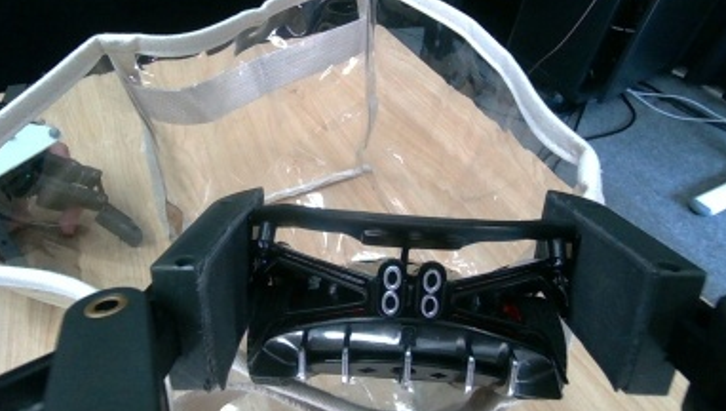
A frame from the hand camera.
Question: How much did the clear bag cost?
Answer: I can't tell its price from the photo.

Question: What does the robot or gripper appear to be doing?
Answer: Moving a gripped item at a clear bag

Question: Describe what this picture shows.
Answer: A black gripper holds a black plastic part that looks like a piece of a toy car, above an open clear bag with pale trim on a wooden table.

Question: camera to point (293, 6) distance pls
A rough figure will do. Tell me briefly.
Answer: I'd estimate 0.25 m.

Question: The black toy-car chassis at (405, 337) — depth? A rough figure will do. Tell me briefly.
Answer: Depth: 0.08 m.

